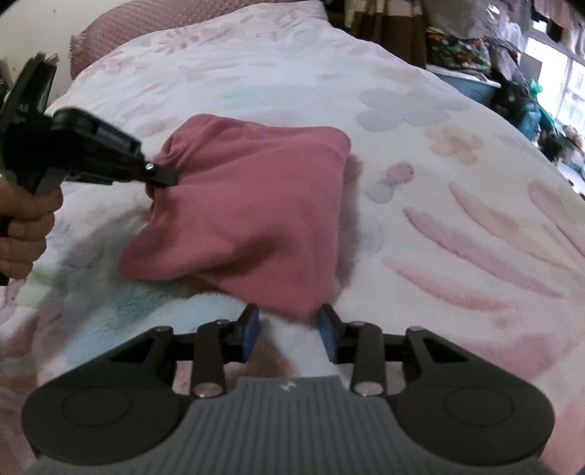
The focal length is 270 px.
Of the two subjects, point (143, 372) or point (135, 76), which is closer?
point (143, 372)

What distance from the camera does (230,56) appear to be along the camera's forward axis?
749 mm

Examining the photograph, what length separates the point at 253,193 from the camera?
20.4cm

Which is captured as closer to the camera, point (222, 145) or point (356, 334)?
point (356, 334)

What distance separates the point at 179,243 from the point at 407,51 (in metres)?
1.64

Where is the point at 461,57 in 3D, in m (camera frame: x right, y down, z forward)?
(0.976, -1.076, 1.050)

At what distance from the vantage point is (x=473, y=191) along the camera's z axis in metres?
0.23

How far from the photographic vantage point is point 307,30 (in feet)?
3.00

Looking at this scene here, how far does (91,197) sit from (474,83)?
6.139ft

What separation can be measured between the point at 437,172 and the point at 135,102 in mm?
694

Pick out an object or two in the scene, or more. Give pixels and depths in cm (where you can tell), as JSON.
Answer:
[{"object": "pink ribbed knit garment", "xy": [252, 204], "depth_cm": 19.6}, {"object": "floral fleece blanket", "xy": [420, 154], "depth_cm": 28.0}, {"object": "quilted pillow", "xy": [124, 26]}]

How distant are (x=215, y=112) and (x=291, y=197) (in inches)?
12.05

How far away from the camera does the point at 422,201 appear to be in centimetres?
23.4

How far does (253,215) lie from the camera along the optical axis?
18.9cm

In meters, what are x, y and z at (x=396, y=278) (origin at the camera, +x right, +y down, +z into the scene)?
(0.078, 0.024, 0.189)

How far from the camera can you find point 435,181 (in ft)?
0.81

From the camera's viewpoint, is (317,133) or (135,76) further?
(135,76)

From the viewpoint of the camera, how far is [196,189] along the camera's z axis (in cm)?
21.8
